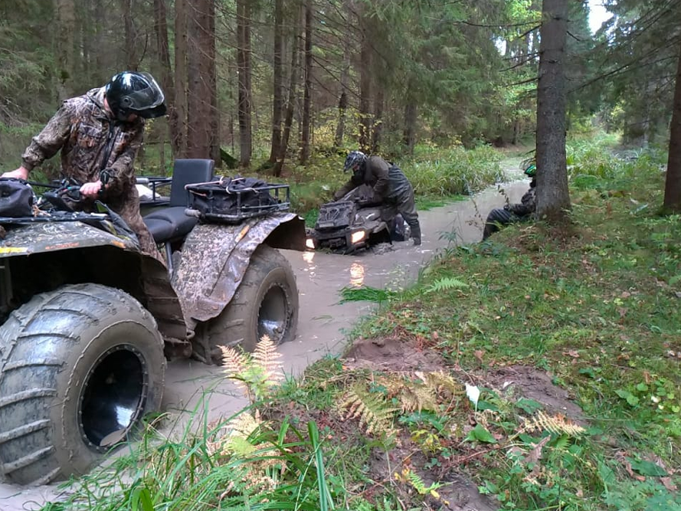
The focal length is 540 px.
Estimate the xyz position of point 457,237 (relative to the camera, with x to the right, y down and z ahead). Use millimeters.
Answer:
(2336, -368, 10870)

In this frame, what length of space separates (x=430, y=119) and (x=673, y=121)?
37.8 feet

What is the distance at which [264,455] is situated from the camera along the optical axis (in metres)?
2.30

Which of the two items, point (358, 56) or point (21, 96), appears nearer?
point (21, 96)

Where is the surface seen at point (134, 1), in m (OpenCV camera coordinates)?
(-4.94, -6.10, 12.84)

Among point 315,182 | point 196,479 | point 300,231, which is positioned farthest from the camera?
point 315,182

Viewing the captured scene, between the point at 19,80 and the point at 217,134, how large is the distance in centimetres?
517

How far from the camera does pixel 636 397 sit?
3438 millimetres

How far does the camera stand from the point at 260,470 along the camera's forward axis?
2.27 metres

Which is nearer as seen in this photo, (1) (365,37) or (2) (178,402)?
(2) (178,402)

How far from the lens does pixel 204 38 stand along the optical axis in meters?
10.7

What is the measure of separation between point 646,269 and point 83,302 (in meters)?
6.12

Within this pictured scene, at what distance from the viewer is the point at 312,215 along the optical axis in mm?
12221

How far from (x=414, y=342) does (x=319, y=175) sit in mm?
12079

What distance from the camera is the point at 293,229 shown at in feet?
17.8

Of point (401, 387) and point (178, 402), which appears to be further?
point (178, 402)

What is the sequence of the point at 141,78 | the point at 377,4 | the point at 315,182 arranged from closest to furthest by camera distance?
1. the point at 141,78
2. the point at 377,4
3. the point at 315,182

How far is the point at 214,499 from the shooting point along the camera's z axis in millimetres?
2091

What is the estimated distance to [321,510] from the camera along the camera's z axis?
1.96 m

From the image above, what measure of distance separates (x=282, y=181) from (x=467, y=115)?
10253 mm

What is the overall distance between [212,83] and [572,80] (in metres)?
8.86

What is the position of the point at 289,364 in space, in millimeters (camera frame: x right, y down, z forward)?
(-441, 947, 4702)

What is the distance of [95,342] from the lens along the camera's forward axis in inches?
109
